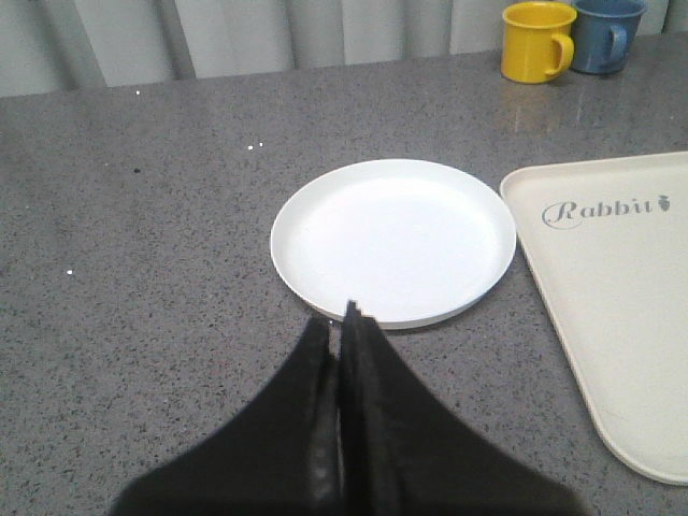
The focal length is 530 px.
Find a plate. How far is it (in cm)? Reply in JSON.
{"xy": [410, 239], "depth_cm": 42.0}
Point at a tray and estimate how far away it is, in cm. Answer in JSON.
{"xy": [603, 225], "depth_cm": 40.4}
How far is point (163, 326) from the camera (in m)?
0.38
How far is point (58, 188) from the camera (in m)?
0.53
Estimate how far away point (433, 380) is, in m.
0.32
